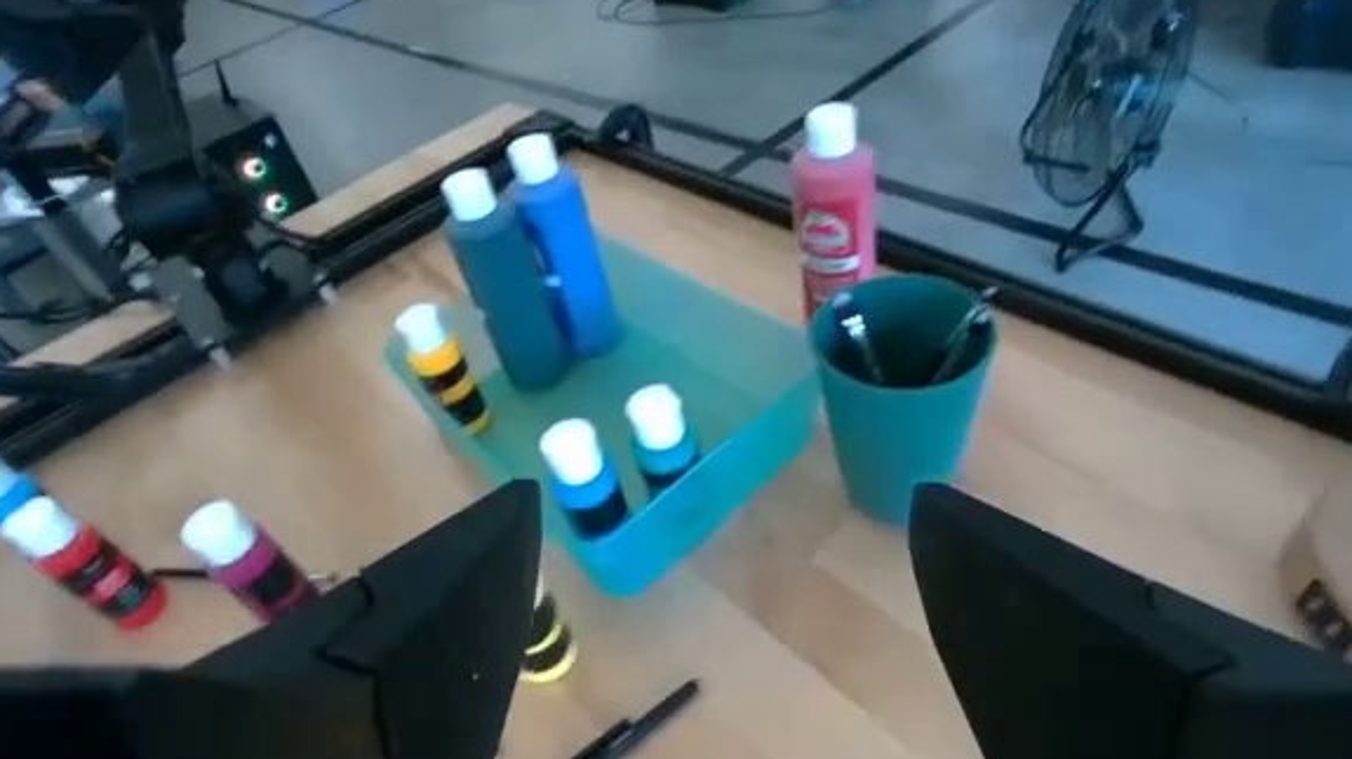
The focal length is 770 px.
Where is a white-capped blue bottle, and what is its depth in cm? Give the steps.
Location: (668, 449)
Edge pixels: (632, 448), (686, 425)
Apparent size = √((686 − 632)² + (448 − 425)²) = 59 px
True size ≈ 3.1 cm
Distance from the camera = focal length × true size ÷ apparent size = 770 × 3.1 ÷ 59 = 40.5 cm
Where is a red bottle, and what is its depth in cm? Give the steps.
Location: (835, 158)
Edge pixels: (793, 211), (873, 208)
Apparent size = √((873 − 793)² + (211 − 208)²) = 80 px
True size ≈ 4.8 cm
Distance from the camera = focal length × true size ÷ apparent size = 770 × 4.8 ÷ 80 = 46.2 cm
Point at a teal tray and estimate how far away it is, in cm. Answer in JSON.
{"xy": [704, 344], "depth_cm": 55.0}
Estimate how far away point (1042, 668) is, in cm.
7.6
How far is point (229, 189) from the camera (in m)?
0.633
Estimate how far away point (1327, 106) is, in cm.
206.0
